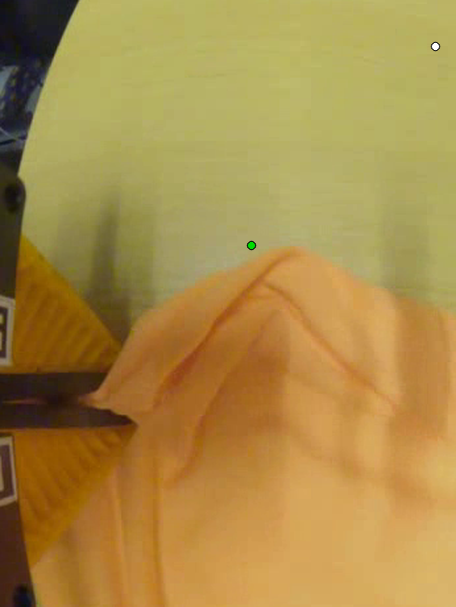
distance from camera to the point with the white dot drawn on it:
252 mm
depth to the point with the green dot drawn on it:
228 mm
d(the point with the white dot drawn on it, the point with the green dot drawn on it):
240 mm
